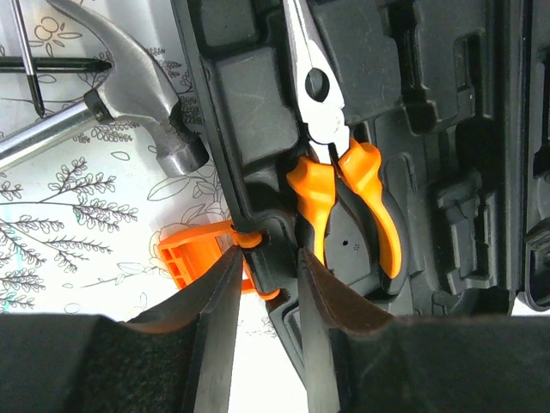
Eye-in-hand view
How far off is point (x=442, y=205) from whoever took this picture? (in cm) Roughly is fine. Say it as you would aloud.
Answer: Eighteen centimetres
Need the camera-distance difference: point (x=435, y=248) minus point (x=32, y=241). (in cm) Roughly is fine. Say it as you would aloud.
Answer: Six centimetres
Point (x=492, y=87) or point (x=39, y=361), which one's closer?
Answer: Point (x=39, y=361)
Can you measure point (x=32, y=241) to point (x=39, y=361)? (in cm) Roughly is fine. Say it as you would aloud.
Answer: Thirteen centimetres
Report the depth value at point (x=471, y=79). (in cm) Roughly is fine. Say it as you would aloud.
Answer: Sixteen centimetres
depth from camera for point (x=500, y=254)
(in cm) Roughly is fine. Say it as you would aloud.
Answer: Twenty centimetres
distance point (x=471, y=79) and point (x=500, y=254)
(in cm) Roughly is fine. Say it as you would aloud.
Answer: Ten centimetres
